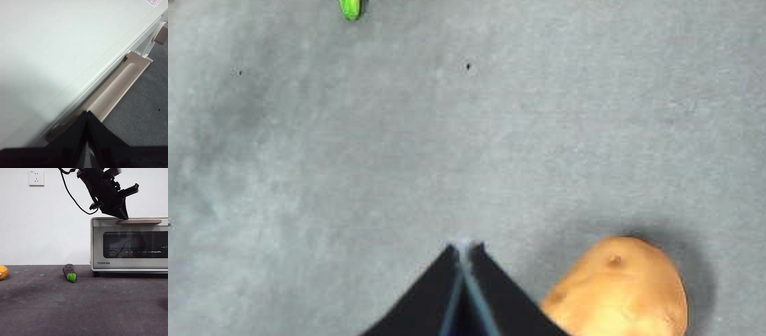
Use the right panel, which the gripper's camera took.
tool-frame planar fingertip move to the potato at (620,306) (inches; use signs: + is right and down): 3, 4
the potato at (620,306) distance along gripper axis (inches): 5
